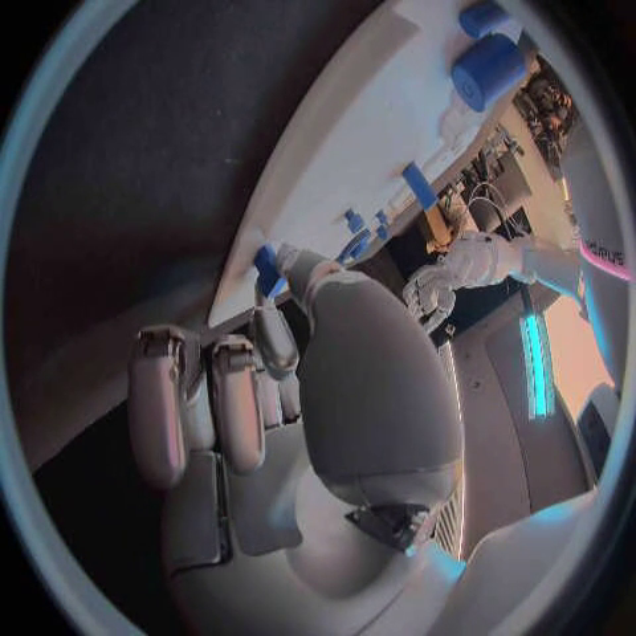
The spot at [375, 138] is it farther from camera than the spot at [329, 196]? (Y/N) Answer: N.
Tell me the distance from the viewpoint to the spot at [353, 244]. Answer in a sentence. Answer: The picture puts the spot at [353, 244] at a depth of 276mm.
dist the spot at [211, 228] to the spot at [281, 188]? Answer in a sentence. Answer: Measured in 3D, the distance from the spot at [211, 228] to the spot at [281, 188] is 42mm.
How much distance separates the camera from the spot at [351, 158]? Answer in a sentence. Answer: Measured from the camera, the spot at [351, 158] is 79mm away.
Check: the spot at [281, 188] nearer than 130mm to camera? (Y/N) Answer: Y.
